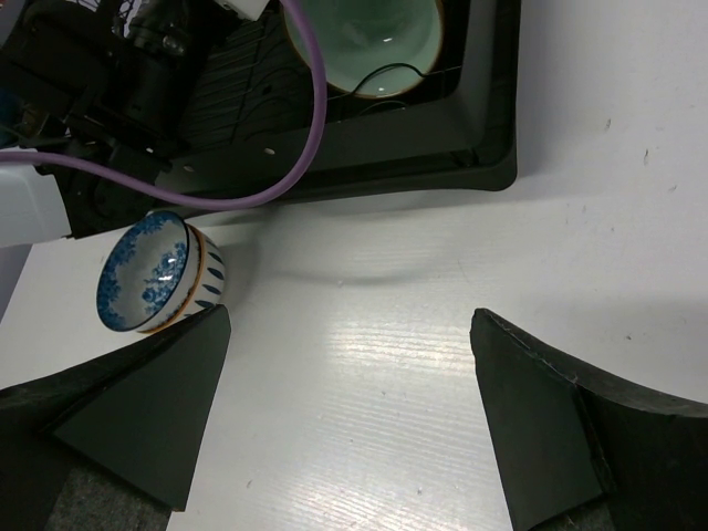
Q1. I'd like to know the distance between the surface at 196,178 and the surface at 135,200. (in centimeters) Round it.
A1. 8

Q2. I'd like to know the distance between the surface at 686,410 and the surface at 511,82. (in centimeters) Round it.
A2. 29

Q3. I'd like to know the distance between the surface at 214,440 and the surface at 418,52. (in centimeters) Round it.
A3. 36

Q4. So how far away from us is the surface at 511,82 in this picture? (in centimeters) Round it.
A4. 30

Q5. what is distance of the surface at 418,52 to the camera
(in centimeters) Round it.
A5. 32

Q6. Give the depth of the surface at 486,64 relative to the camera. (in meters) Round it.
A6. 0.29

